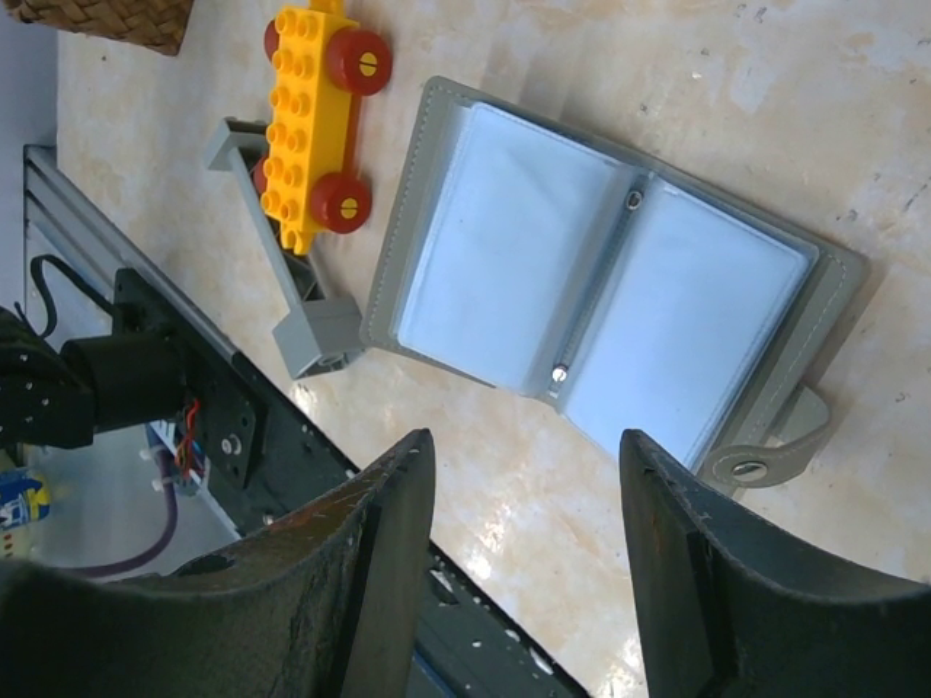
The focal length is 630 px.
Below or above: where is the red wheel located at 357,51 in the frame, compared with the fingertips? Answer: above
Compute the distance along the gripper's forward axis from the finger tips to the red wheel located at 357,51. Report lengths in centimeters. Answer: 19.2
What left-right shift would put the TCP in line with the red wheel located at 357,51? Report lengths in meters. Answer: left by 0.076
